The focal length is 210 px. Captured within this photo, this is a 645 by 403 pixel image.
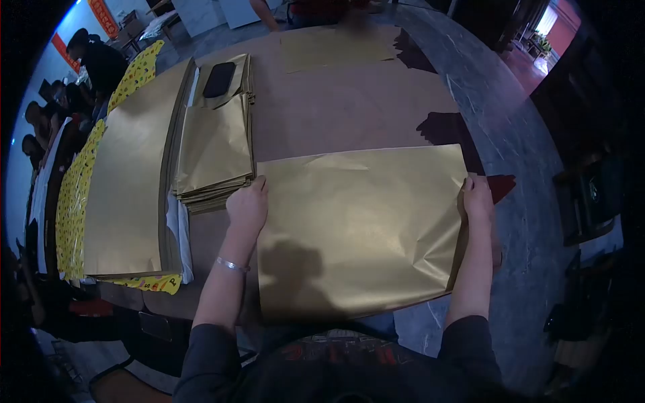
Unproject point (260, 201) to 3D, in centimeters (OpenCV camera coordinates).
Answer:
(-11.5, -0.1, 37.1)

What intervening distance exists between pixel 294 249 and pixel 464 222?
1.194 ft

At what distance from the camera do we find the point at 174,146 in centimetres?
40.8

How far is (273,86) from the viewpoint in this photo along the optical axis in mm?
507

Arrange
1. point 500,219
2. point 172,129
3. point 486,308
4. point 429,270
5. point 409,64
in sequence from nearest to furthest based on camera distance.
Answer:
point 486,308
point 429,270
point 172,129
point 409,64
point 500,219

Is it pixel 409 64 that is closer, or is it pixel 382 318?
pixel 382 318

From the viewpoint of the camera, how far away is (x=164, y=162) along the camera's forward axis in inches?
14.31

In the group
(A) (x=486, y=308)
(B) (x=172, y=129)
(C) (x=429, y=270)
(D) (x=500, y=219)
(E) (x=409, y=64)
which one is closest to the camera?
(A) (x=486, y=308)

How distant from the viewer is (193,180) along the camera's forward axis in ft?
1.198

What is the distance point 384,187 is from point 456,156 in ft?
0.730

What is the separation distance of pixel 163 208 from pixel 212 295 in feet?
0.706

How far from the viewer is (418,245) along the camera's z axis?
15.15 inches

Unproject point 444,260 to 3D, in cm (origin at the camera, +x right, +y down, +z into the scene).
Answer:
(25.7, 12.1, 36.6)

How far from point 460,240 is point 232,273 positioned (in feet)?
1.482

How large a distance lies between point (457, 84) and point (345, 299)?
167.6 cm

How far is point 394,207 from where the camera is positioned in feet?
1.343

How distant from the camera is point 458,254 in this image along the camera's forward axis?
35.4 cm

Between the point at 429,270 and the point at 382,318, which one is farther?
the point at 382,318

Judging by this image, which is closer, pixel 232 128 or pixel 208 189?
pixel 208 189

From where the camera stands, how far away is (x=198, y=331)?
0.775 feet

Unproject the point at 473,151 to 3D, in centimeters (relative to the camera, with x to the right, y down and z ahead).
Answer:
(41.0, -13.7, 43.5)

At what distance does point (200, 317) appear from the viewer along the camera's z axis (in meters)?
0.257

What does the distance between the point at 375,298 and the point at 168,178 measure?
508mm
